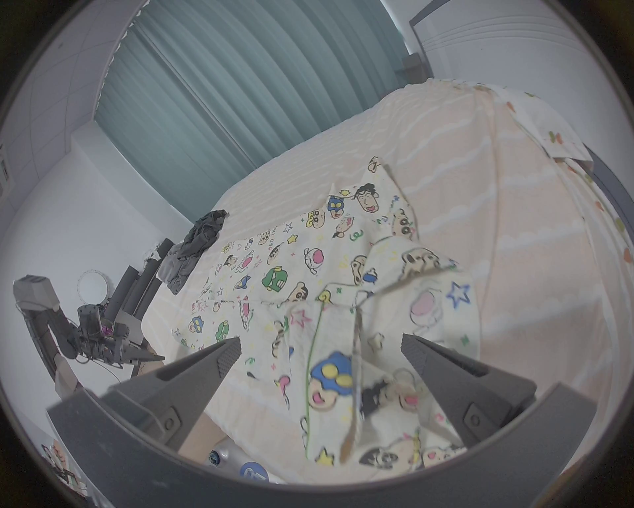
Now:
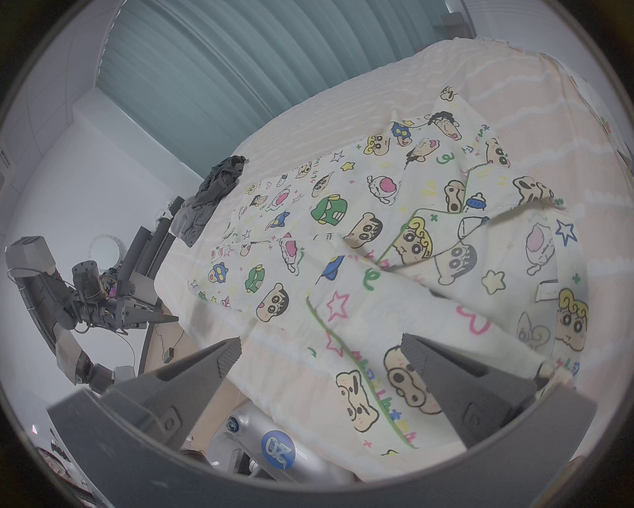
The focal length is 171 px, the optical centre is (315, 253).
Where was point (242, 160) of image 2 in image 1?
[222, 214]
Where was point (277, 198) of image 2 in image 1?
[243, 261]
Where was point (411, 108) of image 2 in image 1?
[353, 174]
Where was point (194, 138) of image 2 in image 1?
[183, 183]
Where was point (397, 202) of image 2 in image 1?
[320, 274]
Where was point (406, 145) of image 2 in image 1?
[338, 217]
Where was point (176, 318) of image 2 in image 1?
[162, 358]
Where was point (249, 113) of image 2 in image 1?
[233, 163]
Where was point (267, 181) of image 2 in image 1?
[238, 242]
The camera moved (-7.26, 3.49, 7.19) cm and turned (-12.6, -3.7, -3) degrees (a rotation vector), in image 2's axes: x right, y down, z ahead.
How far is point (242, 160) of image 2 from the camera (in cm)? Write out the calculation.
In image 1: (222, 214)
Lens distortion: too large to triangulate
Depth by eye: about 71.0 cm
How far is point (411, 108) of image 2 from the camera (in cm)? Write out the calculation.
In image 1: (353, 174)
Lens distortion: too large to triangulate
Depth by eye: about 25.1 cm
